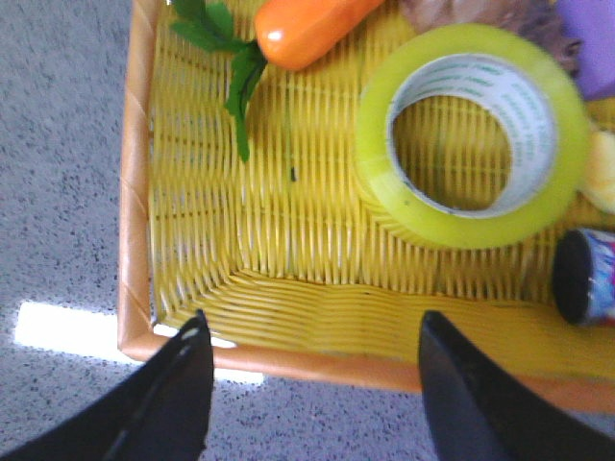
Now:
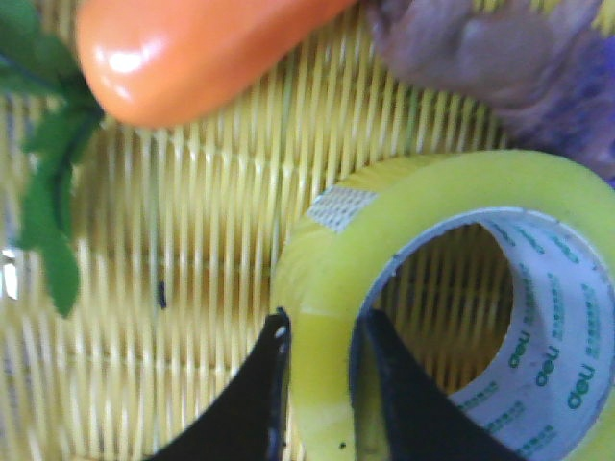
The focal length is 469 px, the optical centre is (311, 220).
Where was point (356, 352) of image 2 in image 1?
on the gripper
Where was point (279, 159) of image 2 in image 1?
[357, 93]
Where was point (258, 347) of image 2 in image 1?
on the gripper
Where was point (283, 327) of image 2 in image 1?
on the gripper
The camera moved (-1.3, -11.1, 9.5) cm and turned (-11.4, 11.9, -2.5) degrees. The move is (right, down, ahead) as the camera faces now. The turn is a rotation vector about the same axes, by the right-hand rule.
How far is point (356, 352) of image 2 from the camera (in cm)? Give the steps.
Same point in image 1: it moves with the camera, so can't triangulate
Estimated depth ≈ 9.2 cm
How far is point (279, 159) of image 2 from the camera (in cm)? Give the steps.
Same point in image 1: (357, 93)
Lens distortion: small
Without the rotation = (357, 93) rotated by (11.4, -11.9, 2.5) degrees = (267, -14)
Shift in y = -14 - 159 = -173 px
Pixels from centre = -14 - 220 = -234 px
Depth = (focal length · move down - pixels from centre · move ahead) / shift = (469 · (-11.1) - (-234) · 9.5) / (-173) = (-5205.9 - (-2223)) / (-173) = -2982.9 / (-173) = 17.2 cm
